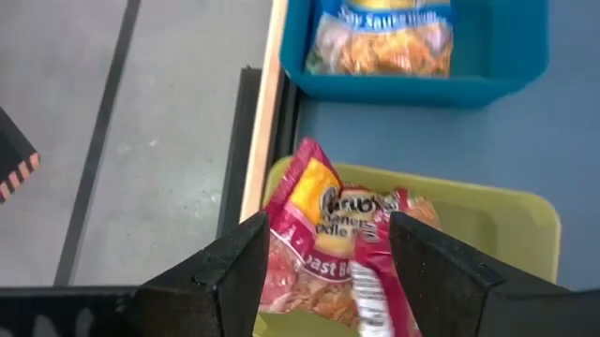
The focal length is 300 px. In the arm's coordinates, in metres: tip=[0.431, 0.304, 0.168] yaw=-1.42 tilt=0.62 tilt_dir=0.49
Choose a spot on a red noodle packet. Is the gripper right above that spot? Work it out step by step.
Red noodle packet: pixel (338, 253)
Going straight down, the gripper lands at: (353, 232)
Gap right in the image ~ -0.010 m
Gap up in the image ~ -0.015 m
Image right, in the arm's axes = (cos(yaw), sin(yaw)) = (cos(-1.42), sin(-1.42)) = (0.150, -0.989)
Image up, in the arm's axes = (-sin(yaw), cos(yaw)) = (0.989, 0.150)
Move = gap right * image right + gap up * image up = -0.010 * (0.150, -0.989) + (-0.015) * (0.989, 0.150) = (-0.016, 0.008) m
Goal = tip + move = (0.431, 0.304) + (-0.016, 0.008) = (0.415, 0.312) m
Distance to move = sqrt((-0.016)**2 + 0.008**2) = 0.018 m
Lined up (within 0.02 m)? 0.018 < 0.02, so yes
